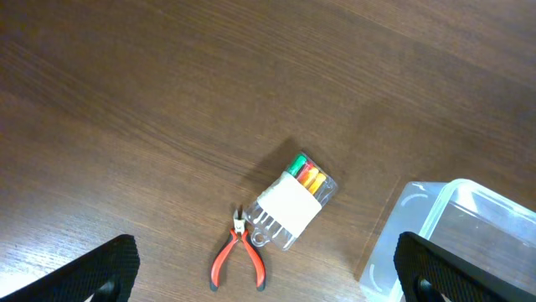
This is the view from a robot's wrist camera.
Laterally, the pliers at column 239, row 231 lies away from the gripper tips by 3.9 cm left.
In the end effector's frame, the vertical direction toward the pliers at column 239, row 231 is down.
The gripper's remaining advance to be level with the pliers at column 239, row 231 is 20.0 cm.
